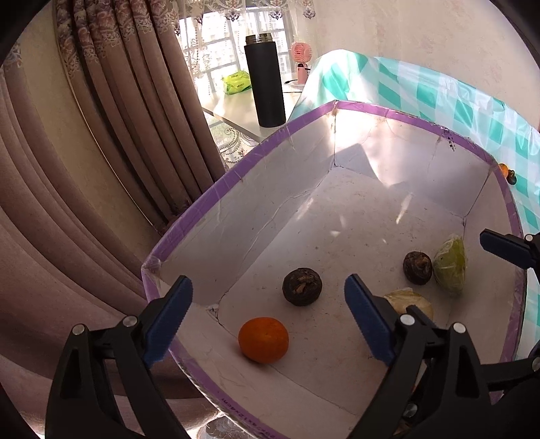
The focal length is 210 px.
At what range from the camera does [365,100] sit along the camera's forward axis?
10.95 inches

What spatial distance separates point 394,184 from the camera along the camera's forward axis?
0.28 meters

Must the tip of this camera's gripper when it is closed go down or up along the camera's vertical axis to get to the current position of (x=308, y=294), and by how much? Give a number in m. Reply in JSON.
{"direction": "down", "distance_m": 0.035}

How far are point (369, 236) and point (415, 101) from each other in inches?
15.13

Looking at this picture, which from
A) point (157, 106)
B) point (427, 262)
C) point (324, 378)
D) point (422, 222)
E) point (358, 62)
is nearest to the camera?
point (324, 378)

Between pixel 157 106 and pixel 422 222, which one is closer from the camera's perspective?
pixel 422 222

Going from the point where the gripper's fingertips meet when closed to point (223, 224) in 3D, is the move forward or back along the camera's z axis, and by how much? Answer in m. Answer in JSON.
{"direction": "forward", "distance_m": 0.056}

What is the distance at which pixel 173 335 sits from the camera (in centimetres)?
7.6

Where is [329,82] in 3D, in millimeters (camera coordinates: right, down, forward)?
(90, -209, 253)

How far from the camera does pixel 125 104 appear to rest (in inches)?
17.01

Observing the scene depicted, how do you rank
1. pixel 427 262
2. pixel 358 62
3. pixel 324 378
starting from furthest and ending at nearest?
pixel 358 62 > pixel 427 262 > pixel 324 378

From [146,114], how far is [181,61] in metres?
0.20

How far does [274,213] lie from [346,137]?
0.528 feet

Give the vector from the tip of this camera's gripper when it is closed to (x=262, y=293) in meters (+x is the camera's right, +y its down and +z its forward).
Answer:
(-0.008, 0.044, 0.091)

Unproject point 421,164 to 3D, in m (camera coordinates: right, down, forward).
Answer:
(0.214, -0.081, 0.228)

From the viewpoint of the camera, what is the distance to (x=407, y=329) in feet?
0.20

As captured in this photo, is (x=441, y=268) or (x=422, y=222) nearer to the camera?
(x=441, y=268)

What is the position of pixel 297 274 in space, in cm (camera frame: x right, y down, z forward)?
(2.8, 5.3, 20.5)

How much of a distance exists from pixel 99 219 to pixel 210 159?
505 millimetres

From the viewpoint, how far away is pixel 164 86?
1.519ft

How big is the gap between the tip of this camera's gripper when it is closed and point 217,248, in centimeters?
7.8

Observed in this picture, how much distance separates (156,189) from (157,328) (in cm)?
72.5

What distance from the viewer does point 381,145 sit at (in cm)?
25.4

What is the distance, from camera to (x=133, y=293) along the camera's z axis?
305mm

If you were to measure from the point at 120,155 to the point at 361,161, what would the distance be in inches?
27.05

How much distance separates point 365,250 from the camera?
0.23 m

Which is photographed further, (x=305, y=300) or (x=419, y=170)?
(x=419, y=170)
